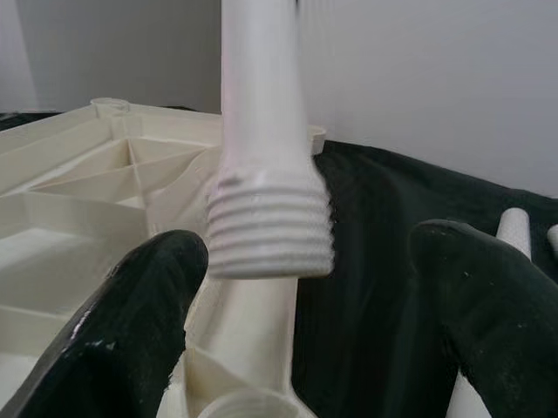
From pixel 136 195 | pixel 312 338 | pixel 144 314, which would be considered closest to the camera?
pixel 144 314

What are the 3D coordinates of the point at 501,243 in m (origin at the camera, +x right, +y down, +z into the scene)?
(0.051, 0.009, 0.080)

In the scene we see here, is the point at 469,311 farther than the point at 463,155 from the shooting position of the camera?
No

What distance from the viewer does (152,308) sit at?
0.220ft

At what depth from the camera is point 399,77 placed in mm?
489

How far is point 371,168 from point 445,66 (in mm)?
166

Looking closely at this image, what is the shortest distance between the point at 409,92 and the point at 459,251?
462 mm

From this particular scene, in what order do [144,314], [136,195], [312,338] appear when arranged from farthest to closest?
[136,195] > [312,338] > [144,314]

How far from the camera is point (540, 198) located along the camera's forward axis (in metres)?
0.44

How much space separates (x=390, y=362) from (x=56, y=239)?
278 mm

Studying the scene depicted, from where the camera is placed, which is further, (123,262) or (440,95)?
(440,95)

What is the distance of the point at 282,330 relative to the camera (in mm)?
247

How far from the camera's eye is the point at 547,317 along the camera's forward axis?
59mm

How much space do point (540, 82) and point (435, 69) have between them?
11.9 cm

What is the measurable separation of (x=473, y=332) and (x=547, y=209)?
466 mm

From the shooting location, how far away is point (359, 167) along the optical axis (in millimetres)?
543

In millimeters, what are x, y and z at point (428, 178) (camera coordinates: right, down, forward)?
(211, -37, 495)

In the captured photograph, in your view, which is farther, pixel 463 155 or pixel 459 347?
pixel 463 155

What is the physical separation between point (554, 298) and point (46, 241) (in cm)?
32.8

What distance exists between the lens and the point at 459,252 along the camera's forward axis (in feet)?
0.26

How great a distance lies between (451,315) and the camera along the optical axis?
0.08m

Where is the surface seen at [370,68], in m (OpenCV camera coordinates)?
(0.131, -0.197, 0.506)

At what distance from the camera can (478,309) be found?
0.07 m
